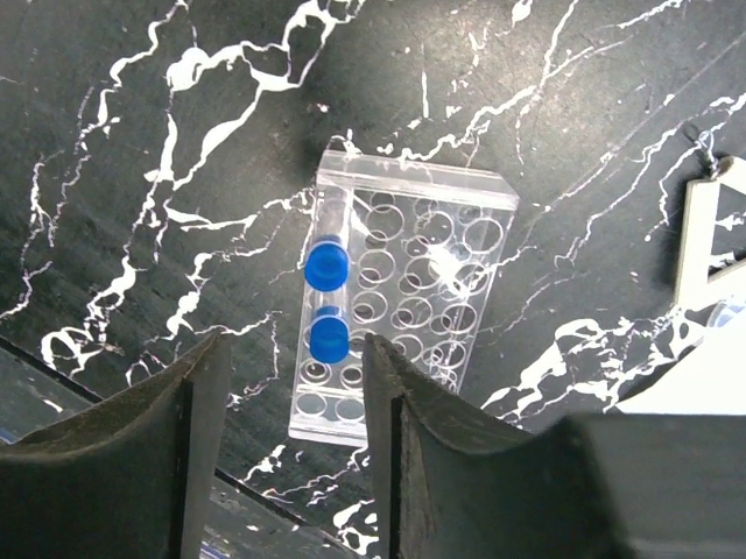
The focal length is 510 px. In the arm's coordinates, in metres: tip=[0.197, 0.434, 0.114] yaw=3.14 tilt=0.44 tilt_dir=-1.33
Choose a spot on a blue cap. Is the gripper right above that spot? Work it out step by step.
Blue cap: at (328, 262)
Going straight down, the gripper lands at: (324, 235)
Error right in the image ≈ 0.009 m
Error up in the image ≈ 0.022 m (as if seen from straight overhead; perspective puts the point's pixel below the landing spot)
Image right, in the arm's axes = (cos(yaw), sin(yaw)) = (cos(3.14), sin(3.14)) = (-1.000, 0.002)
Image up, in the arm's axes = (-sin(yaw), cos(yaw)) = (-0.002, -1.000)
Move = error right · image right + error up · image up = 0.009 · (-1.000, 0.002) + 0.022 · (-0.002, -1.000) = (-0.009, -0.022) m
New position = tip + move = (0.197, 0.434) + (-0.009, -0.022) = (0.188, 0.412) m
Distance to move = √((-0.009)² + (-0.022)²) = 0.024 m
Lined up (within 0.02 m)? 0.024 ≥ 0.02, so no
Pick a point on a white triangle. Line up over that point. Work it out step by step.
White triangle: at (702, 290)
Going straight down, the gripper lands at: (324, 235)
Error right in the image ≈ 0.169 m
Error up in the image ≈ -0.019 m
Image right, in the arm's axes = (cos(yaw), sin(yaw)) = (cos(3.14), sin(3.14)) = (-1.000, 0.002)
Image up, in the arm's axes = (-sin(yaw), cos(yaw)) = (-0.002, -1.000)
Move = error right · image right + error up · image up = 0.169 · (-1.000, 0.002) + (-0.019) · (-0.002, -1.000) = (-0.169, 0.019) m
New position = tip + move = (0.197, 0.434) + (-0.169, 0.019) = (0.028, 0.453) m
Distance to move = √((-0.169)² + 0.019²) = 0.170 m
Lined up to begin with (within 0.02 m)? 0.170 ≥ 0.02, so no
